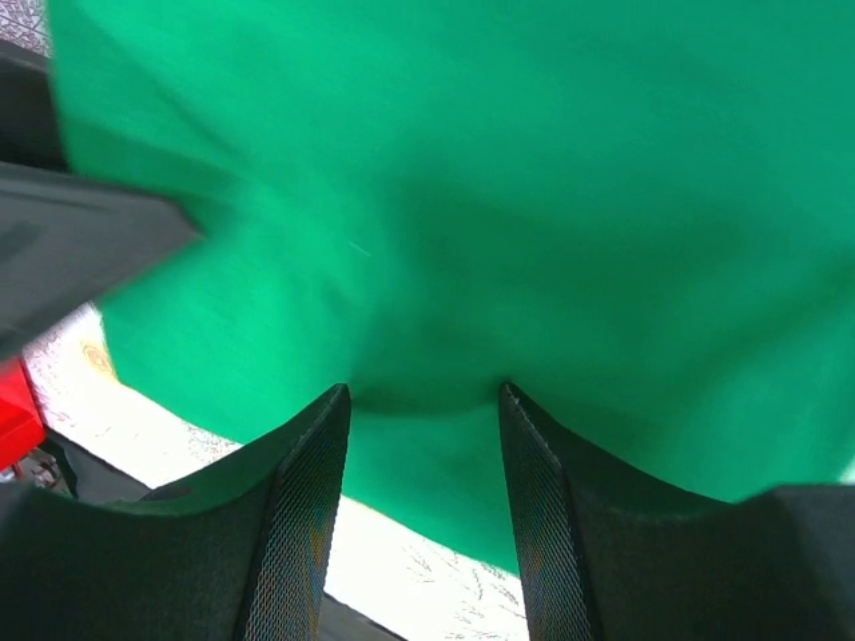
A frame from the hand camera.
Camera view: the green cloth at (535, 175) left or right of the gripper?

right

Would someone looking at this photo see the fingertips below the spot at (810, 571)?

no

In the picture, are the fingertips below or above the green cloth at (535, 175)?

below

